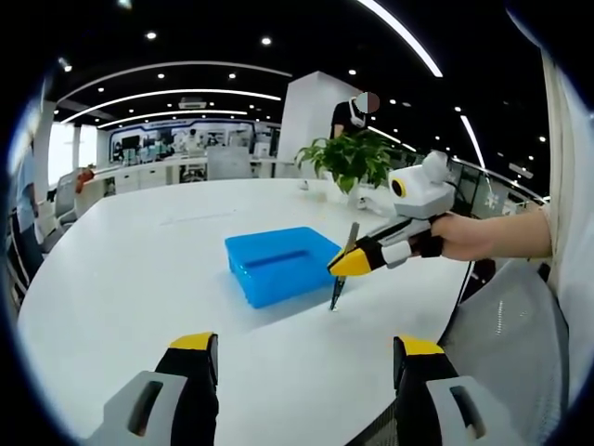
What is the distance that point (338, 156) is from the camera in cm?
67.9

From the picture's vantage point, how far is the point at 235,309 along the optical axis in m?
0.235

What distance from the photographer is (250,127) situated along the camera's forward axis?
4221mm

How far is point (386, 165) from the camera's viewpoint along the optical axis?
2.333ft

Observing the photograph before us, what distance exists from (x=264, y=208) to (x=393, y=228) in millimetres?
464

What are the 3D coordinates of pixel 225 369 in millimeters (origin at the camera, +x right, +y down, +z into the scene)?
(-85, 130, 157)

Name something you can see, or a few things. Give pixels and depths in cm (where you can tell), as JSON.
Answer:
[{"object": "tweezers", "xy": [336, 291], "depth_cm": 25.0}, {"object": "container", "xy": [279, 265]}, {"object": "potted plant", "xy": [348, 158], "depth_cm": 64.0}]

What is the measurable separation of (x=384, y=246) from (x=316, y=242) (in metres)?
0.173

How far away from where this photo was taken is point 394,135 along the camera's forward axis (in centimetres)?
403.8

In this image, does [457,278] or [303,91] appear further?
[303,91]

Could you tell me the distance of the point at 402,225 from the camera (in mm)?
241

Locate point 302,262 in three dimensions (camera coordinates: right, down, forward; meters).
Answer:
(-0.011, 0.037, 0.357)

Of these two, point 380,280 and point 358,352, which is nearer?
point 358,352

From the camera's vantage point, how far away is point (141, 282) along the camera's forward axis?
227 millimetres

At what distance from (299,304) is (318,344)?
2.78 inches

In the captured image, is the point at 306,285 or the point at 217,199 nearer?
the point at 306,285

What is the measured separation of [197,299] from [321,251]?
0.227 metres

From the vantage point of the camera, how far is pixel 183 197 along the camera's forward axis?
25.08 inches
